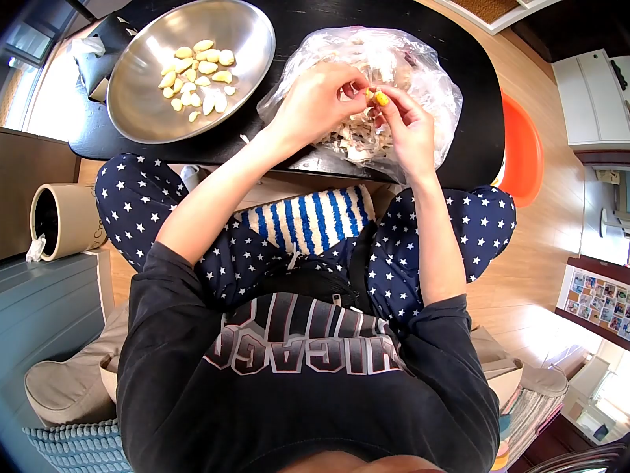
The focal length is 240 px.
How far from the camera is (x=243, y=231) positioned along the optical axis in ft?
1.320

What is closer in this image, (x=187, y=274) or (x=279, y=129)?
(x=279, y=129)

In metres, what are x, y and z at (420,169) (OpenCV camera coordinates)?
(0.122, -0.079, 0.256)

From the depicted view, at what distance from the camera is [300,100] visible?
0.694 feet

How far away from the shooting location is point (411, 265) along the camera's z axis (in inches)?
15.00

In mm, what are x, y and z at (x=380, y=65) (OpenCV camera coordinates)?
(92, -246, 274)

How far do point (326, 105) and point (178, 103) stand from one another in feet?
0.830

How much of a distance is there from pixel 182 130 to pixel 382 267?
0.395 metres

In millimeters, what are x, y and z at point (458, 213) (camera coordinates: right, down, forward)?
(227, -38, 334)

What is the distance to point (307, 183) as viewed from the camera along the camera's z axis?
79.1 cm

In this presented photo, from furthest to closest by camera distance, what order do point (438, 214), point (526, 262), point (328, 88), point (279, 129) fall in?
point (526, 262)
point (438, 214)
point (279, 129)
point (328, 88)

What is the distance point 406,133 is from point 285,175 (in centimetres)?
55.9

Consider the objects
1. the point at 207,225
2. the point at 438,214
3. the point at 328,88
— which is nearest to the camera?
the point at 328,88

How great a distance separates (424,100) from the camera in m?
0.275

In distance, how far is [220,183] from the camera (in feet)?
0.791

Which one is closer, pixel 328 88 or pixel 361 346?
pixel 328 88

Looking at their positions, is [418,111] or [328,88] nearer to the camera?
[328,88]

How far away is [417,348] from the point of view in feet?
0.924

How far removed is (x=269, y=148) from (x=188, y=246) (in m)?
0.144

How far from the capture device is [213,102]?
0.990 ft

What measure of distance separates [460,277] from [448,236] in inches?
2.76

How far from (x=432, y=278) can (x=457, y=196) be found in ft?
0.464

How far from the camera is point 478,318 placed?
0.957 meters
